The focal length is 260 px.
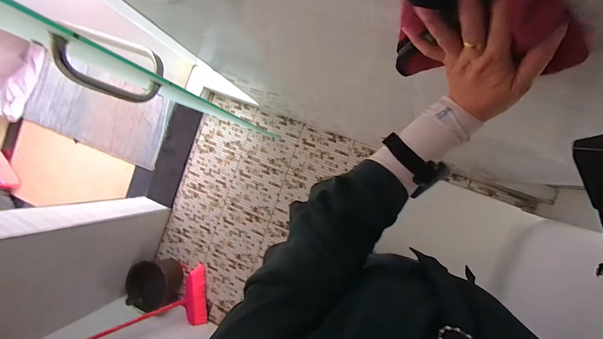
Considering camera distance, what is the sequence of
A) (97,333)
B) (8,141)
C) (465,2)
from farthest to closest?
(8,141)
(97,333)
(465,2)

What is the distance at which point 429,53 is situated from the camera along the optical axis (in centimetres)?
30.2

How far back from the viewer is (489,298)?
361mm

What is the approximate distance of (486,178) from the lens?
4.037 ft

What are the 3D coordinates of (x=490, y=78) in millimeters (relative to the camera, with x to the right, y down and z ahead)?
(195, -94, 267)

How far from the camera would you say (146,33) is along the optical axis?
1.240m

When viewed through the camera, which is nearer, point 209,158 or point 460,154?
point 460,154

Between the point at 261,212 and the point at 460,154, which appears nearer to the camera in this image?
the point at 460,154

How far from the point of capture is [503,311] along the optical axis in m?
0.345

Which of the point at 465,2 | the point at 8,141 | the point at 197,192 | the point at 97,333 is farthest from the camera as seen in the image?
the point at 8,141

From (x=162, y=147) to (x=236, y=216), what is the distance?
0.630 meters

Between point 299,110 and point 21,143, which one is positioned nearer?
point 299,110

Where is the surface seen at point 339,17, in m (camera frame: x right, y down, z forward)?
(0.183, -0.726, 1.234)

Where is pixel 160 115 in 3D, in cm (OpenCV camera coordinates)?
(-86.9, -33.2, 159.5)

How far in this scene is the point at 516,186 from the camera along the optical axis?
1163 mm

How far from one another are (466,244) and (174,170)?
5.008 feet

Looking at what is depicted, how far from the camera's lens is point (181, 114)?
155.7cm

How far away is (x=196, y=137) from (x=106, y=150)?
2.073 ft

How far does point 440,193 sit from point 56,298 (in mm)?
1776

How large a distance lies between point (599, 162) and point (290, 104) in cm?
130.6

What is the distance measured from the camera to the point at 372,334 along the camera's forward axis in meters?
0.223

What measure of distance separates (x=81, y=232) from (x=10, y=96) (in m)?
1.271

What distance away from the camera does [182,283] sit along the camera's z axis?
4.984ft
